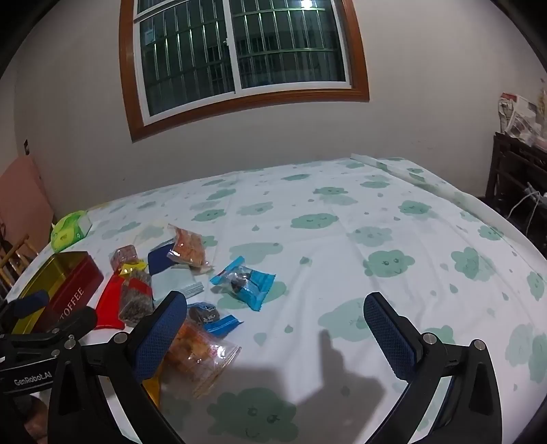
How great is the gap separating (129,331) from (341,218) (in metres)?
0.32

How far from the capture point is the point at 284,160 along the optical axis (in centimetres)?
123.0

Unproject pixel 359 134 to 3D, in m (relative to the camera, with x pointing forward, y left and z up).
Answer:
(1.133, -0.525, 0.599)

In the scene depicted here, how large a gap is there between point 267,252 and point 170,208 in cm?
31.1

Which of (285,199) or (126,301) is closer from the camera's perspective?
(126,301)

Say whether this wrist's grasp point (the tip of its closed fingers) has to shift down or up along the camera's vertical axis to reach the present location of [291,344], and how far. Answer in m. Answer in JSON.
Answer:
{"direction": "down", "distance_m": 0.057}

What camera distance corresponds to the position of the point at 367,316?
10.1 centimetres

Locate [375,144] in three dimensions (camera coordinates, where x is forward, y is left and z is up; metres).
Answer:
(1.159, -0.647, 0.554)

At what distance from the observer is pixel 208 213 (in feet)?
1.28

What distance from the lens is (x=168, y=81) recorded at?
1.09 m

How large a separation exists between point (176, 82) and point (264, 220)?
1.46 meters

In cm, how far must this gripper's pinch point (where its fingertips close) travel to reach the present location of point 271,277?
8.6

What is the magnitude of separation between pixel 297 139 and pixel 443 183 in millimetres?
943

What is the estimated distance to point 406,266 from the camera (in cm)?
20.4

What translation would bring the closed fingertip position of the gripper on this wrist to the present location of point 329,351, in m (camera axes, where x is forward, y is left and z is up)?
(0.013, -0.042, -0.059)

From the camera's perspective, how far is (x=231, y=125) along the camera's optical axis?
1.12m

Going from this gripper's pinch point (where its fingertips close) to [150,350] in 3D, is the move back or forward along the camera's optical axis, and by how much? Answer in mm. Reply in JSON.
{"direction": "back", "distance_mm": 64}

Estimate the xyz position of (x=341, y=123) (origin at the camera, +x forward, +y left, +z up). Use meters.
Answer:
(1.106, -0.401, 0.645)

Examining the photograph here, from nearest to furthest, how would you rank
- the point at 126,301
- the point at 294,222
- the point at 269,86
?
the point at 126,301 < the point at 294,222 < the point at 269,86

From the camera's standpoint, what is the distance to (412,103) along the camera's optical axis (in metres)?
0.99

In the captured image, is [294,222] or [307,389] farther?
[294,222]

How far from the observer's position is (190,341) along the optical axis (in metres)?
0.15

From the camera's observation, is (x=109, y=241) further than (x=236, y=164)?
No

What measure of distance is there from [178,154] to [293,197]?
3.637ft

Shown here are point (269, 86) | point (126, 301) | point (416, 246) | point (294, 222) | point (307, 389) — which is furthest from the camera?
point (269, 86)

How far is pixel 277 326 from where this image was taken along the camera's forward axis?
172 mm

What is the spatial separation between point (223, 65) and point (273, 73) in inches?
13.88
